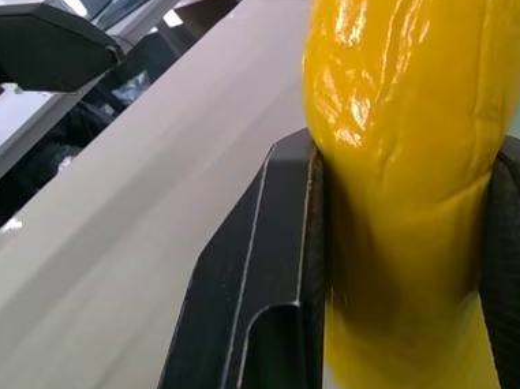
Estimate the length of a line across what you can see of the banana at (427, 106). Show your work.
Real size ≈ 2.9 cm
Edges: (303, 89), (511, 118)
Size in pixels = √((511 − 303)² + (118 − 89)²) = 210 px
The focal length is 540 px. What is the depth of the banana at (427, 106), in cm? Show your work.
Depth = focal length × real size / size in pixels = 540 × 2.9 / 210 = 7.5 cm
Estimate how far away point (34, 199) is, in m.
0.636
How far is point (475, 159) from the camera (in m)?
0.069
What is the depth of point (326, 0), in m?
0.076
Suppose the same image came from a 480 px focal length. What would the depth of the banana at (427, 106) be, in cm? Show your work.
Depth = focal length × real size / size in pixels = 480 × 2.9 / 210 = 6.6 cm
